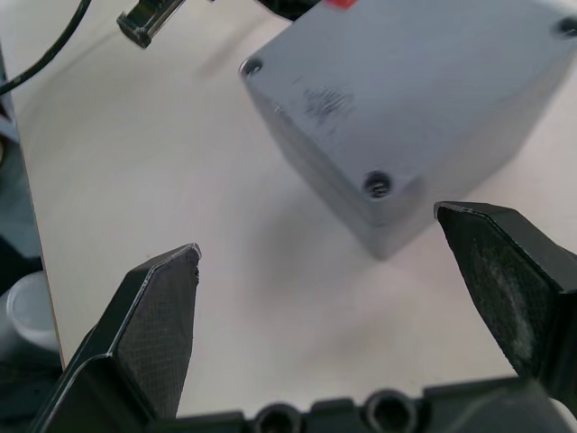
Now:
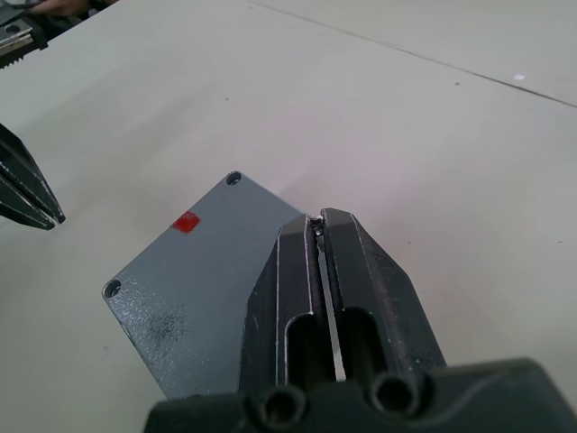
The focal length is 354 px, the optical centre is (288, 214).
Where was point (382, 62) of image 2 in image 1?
out of view
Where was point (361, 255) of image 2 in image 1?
on the gripper
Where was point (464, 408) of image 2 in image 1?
on the gripper
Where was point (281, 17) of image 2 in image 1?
out of view
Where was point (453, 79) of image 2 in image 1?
out of view
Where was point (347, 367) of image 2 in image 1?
on the gripper
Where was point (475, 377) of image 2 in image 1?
on the gripper
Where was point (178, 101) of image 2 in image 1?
out of view
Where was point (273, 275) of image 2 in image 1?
on the gripper
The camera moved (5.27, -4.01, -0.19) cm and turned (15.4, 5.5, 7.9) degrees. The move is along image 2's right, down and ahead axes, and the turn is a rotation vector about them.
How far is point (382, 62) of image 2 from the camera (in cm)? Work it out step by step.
Match in image 1: out of view, so can't triangulate
Depth ≈ 28.0 cm
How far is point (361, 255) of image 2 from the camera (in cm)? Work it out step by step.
Match in image 1: it moves with the camera, so can't triangulate
Depth ≈ 7.2 cm
